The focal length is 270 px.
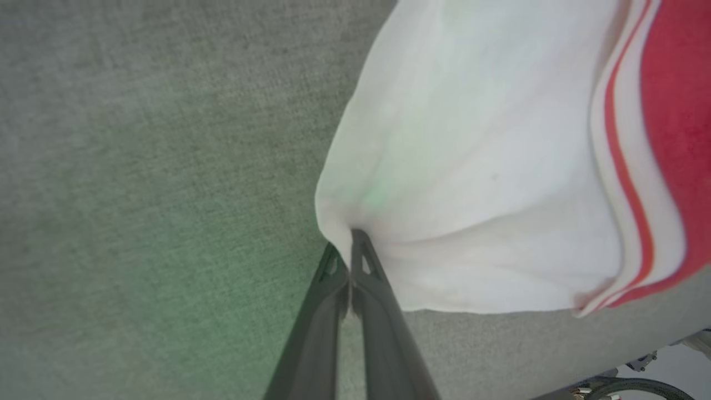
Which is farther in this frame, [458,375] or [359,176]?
[458,375]

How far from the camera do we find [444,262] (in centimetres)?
9.3

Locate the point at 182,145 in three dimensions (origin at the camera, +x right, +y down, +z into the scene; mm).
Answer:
(-48, -13, 75)

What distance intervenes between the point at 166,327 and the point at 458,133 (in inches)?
4.61

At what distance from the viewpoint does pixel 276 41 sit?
0.229 feet

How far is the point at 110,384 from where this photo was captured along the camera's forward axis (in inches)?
3.90

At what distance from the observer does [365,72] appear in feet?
0.238

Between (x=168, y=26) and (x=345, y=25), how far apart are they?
1.78 inches

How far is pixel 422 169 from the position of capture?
0.081 m

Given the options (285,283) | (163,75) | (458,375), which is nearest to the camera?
(163,75)

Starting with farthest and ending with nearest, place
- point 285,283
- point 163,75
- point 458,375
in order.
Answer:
point 458,375 > point 285,283 > point 163,75

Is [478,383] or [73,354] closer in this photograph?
[73,354]

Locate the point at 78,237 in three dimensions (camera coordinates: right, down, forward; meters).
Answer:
(-0.085, 0.014, 0.080)

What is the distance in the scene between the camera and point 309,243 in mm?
87

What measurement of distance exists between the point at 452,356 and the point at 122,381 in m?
0.134

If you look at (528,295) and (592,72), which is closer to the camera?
(592,72)

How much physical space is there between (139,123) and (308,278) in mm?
67

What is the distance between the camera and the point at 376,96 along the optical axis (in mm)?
74

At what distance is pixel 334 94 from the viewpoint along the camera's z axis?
0.074m

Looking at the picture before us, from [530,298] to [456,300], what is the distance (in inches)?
1.28

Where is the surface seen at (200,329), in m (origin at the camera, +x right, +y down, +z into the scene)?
(-0.054, 0.049, 0.094)

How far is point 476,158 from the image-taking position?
82 millimetres

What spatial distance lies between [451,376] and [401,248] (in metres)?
0.079
